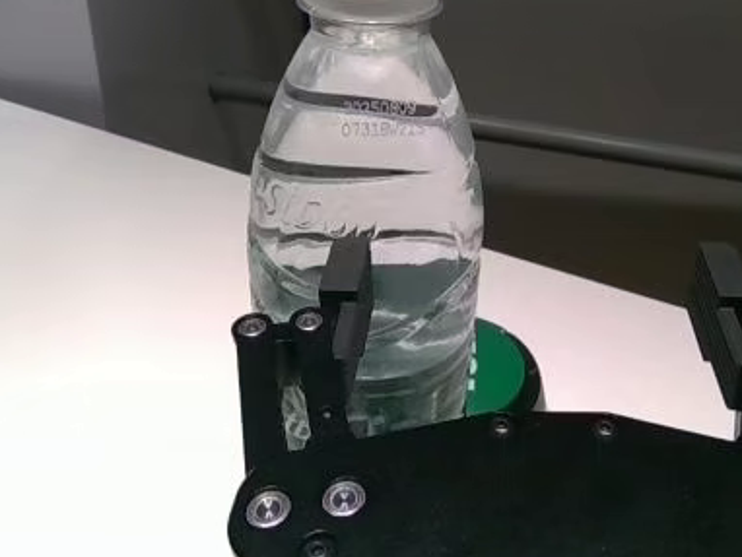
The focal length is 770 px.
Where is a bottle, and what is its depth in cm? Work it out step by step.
Position in the image: (366, 220)
Edge pixels: (251, 171), (478, 171)
Apparent size = 478 - 251 = 227 px
Actual size ≈ 5.6 cm
Depth = focal length * actual size / apparent size = 770 * 5.6 / 227 = 19.0 cm
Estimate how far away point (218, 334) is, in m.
0.370
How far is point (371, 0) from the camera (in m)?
0.166
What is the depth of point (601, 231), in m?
0.918
